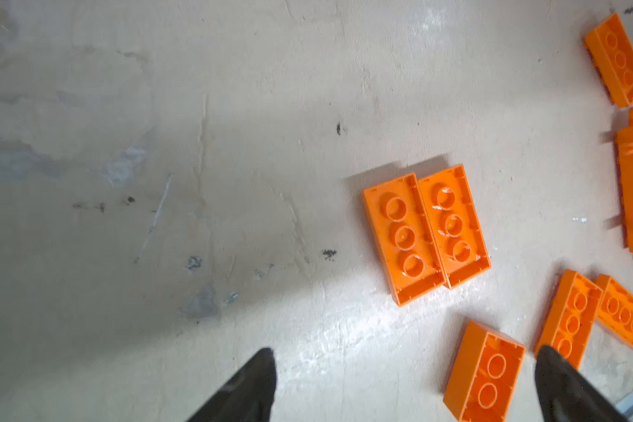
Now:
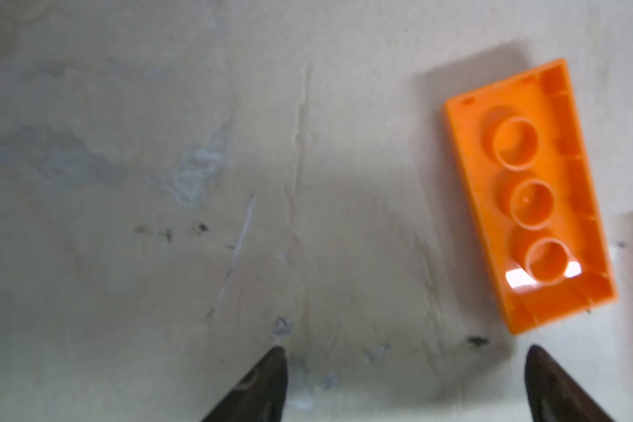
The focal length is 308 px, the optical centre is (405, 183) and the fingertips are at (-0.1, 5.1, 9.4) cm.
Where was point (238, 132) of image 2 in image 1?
[158, 135]
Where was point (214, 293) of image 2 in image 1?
[139, 245]
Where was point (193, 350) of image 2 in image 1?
[122, 285]
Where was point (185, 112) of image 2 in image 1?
[118, 124]
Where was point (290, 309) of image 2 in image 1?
[200, 249]
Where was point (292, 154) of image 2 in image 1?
[197, 148]
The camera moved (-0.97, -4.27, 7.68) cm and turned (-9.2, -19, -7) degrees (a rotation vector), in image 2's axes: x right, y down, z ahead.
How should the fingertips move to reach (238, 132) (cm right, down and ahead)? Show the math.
Match in image 1: (158, 135)
Lens distortion: small
With the camera's turn undone = (158, 135) rotated by (9.2, 19, 7) degrees = (297, 75)
Shift in x = 297 - 238 = 59 px
Pixels from centre = 297 - 405 = -108 px
Depth = (focal length · move right - pixels from centre · move ahead) / shift = (308 · (-0.97) - (-108) · 7.68) / 59 = (-298.76 - (-829.44)) / 59 = 530.68 / 59 = 9.0 cm
Right of the camera = (x - centre x) · depth / focal length = (238 - 405) · 9.0 / 308 = -4.9 cm
Down from the camera = (y - centre y) · depth / focal length = (132 - 183) · 9.0 / 308 = -1.5 cm
From the fingertips = (right, down, depth) - fingertips = (-4.9, -1.5, 9.0) - (-0.1, 5.1, 9.4) = (-4.8, -6.6, -0.4) cm
Between the fingers? no
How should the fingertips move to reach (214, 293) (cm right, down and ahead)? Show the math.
Match in image 1: (139, 245)
Lens distortion: small
With the camera's turn undone = (139, 245) rotated by (9.2, 19, 7) degrees = (282, 167)
Shift in y = 167 - 293 = -126 px
Pixels from centre = 167 - 183 = -16 px
Depth = (focal length · move down - pixels from centre · move ahead) / shift = (308 · (-4.27) - (-16) · 7.68) / (-126) = (-1315.16 - (-122.88)) / (-126) = -1192.28 / (-126) = 9.5 cm
Right of the camera ≈ -5.9 cm
Down from the camera ≈ 3.2 cm
From the fingertips = (right, down, depth) - fingertips = (-5.9, 3.2, 9.5) - (-0.1, 5.1, 9.4) = (-5.8, -1.9, 0.1) cm
Between the fingers? no
